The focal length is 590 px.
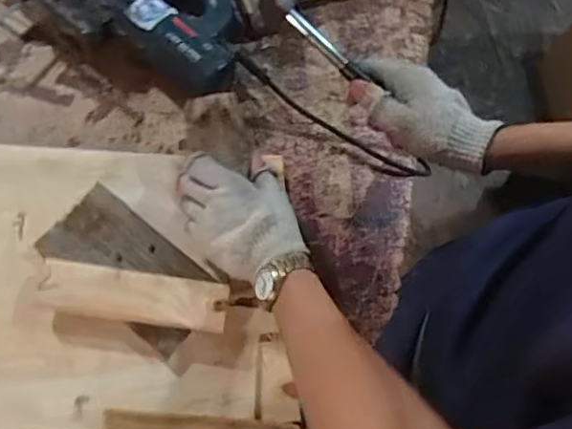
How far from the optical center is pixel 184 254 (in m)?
0.59

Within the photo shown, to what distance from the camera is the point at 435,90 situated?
50.5cm

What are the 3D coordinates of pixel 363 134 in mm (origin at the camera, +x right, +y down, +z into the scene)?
(91, -93, 679)

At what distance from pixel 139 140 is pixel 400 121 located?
1.019ft

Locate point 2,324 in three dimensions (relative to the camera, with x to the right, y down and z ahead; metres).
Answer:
(-0.276, 0.107, 0.582)

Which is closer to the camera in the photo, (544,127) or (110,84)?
(544,127)

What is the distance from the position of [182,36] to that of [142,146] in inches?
5.10

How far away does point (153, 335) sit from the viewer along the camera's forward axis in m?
0.58

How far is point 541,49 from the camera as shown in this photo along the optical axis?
1482 mm

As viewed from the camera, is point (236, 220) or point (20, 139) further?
point (20, 139)

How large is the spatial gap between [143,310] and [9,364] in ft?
0.45

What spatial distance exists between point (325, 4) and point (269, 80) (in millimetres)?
128

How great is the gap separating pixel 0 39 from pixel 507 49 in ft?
4.07

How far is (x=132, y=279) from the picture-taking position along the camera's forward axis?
22.38 inches

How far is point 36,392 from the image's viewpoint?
1.853ft

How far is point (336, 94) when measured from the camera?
2.277ft

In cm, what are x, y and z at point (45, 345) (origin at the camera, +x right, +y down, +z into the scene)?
(-23.3, 12.7, 57.9)

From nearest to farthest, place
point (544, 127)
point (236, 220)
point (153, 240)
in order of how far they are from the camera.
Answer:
1. point (544, 127)
2. point (236, 220)
3. point (153, 240)

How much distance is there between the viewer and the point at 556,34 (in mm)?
1488

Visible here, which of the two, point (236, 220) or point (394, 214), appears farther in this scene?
point (394, 214)

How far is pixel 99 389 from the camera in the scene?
57.1 cm

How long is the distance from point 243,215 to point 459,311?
0.22 m

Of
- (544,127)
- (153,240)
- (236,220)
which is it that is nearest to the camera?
(544,127)
